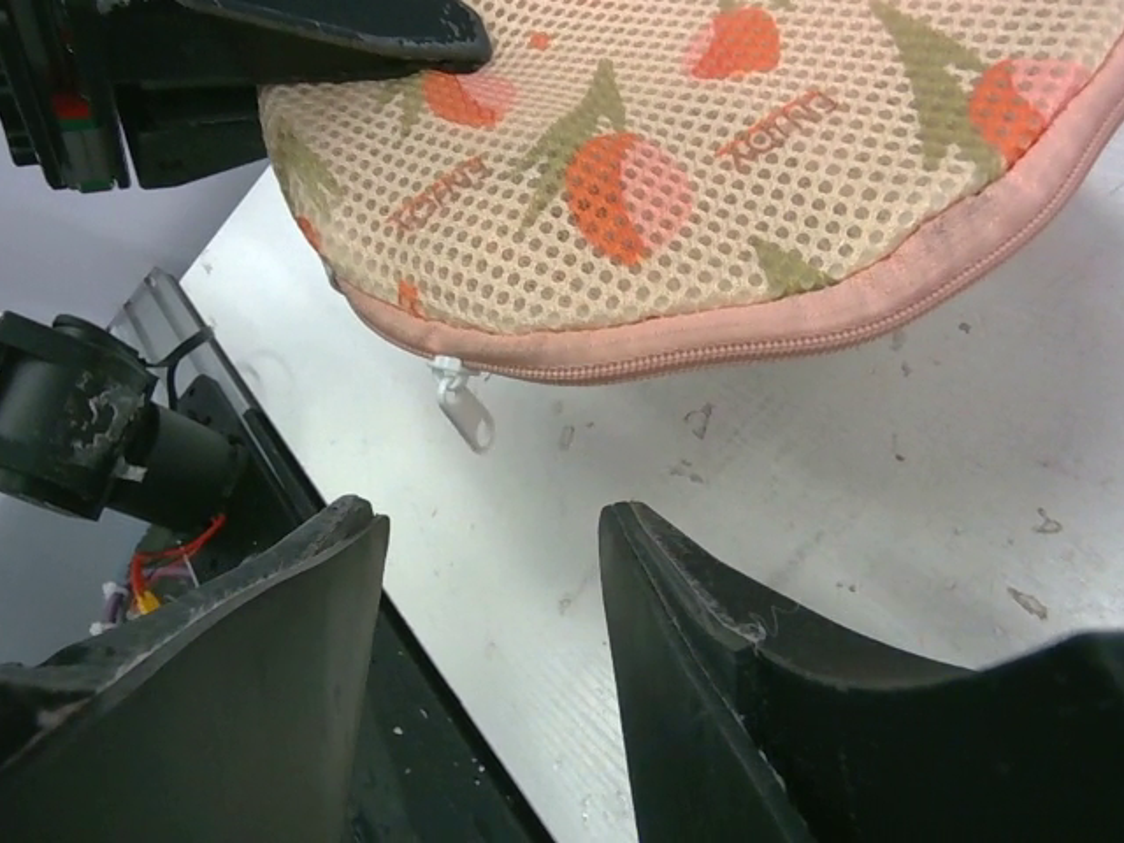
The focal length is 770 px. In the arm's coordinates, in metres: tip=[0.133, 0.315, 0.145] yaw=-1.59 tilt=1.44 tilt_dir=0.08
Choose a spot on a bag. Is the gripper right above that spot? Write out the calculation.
Bag: at (719, 180)
Going straight down, the gripper lands at: (739, 657)
Error right in the picture ≈ 0.060 m (measured in the arm's xy plane; from this camera angle, the point appears left of the landing spot)
Error up in the picture ≈ 0.037 m
Picture right, in the arm's axes = (cos(yaw), sin(yaw)) = (cos(-1.59), sin(-1.59)) = (-0.019, -1.000)
Picture up, in the arm's axes = (-sin(yaw), cos(yaw)) = (1.000, -0.019)
Move = error right × picture right + error up × picture up = 0.060 × (-0.019, -1.000) + 0.037 × (1.000, -0.019) = (0.036, -0.061) m
Target = tip + move = (0.133, 0.315) + (0.036, -0.061) = (0.169, 0.254) m
Length of the move = √(0.036² + (-0.061)²) = 0.071 m
Lined up (within 0.02 m)? 0.071 ≥ 0.02, so no
